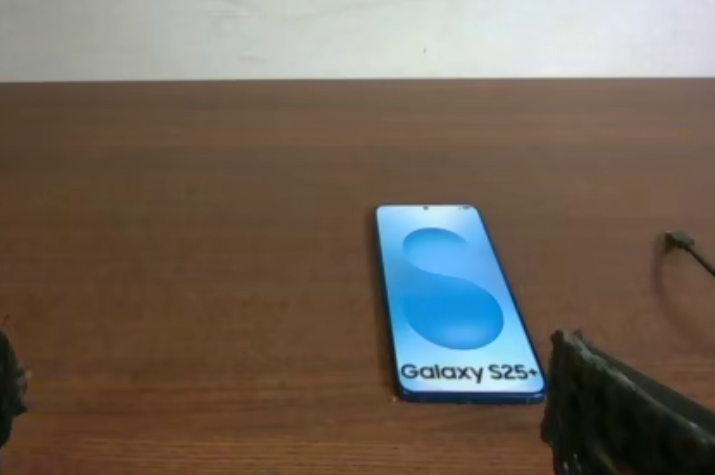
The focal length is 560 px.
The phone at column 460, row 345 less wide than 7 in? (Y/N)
Y
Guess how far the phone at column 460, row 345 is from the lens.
roughly 0.300 m
